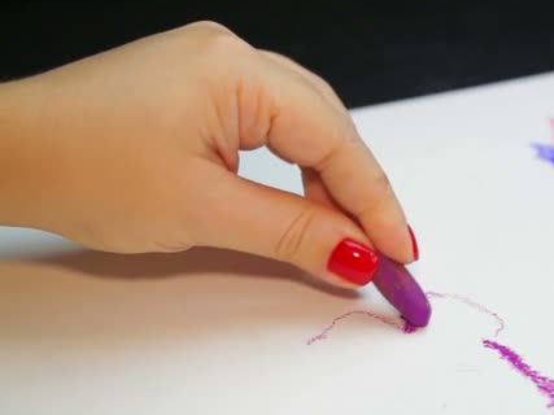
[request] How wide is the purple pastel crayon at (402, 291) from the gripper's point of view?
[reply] 1.1 cm.
